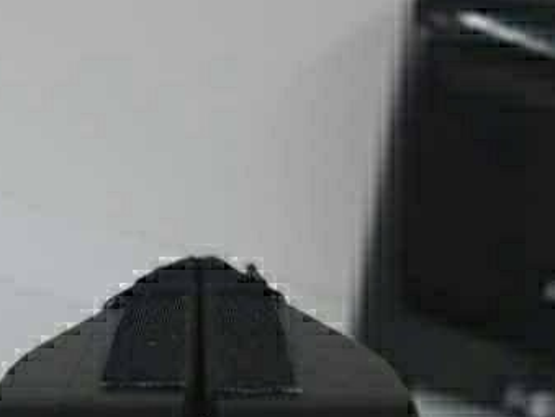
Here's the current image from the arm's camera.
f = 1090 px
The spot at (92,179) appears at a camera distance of 101.9 cm.
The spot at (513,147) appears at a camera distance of 69.9 cm.
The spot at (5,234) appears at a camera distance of 107.9 cm.
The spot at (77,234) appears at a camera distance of 104.5 cm.
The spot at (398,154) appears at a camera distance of 73.6 cm.
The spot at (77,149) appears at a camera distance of 101.6 cm.
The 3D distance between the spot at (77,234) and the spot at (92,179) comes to 6.2 cm.
